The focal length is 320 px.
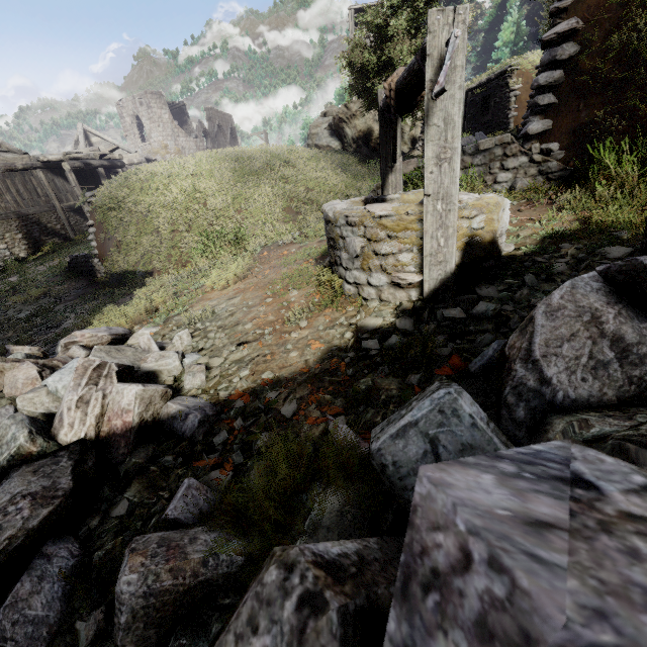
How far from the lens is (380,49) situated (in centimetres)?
1500

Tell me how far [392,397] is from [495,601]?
1.78 metres

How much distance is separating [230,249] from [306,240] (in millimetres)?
2719

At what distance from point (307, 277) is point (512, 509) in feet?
13.7

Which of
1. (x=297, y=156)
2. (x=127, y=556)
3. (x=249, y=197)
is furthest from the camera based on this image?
(x=297, y=156)

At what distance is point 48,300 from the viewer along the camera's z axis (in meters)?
11.3

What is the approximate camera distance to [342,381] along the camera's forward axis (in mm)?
2428

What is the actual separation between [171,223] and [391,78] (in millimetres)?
8381

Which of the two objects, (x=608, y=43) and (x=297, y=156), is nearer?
(x=608, y=43)

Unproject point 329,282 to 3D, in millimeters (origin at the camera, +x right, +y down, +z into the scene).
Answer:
(65, -482, 3809)

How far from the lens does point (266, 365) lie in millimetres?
2949

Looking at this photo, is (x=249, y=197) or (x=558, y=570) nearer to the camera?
(x=558, y=570)

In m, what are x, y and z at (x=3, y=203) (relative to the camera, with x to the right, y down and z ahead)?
(-18.25, -6.83, 18.45)

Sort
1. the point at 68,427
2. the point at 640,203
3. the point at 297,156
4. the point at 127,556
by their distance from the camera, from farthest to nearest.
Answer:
1. the point at 297,156
2. the point at 640,203
3. the point at 68,427
4. the point at 127,556

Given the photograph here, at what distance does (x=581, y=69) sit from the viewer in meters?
4.36

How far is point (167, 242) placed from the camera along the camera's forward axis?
9656 millimetres

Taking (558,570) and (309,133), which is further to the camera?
(309,133)

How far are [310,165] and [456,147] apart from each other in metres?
9.88

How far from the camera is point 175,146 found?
35.4m

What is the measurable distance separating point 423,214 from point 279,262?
333 cm

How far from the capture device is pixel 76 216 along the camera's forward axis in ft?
72.9

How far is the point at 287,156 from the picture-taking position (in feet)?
37.2

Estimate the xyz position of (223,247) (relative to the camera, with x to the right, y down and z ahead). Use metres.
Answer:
(-2.44, -1.87, 7.93)
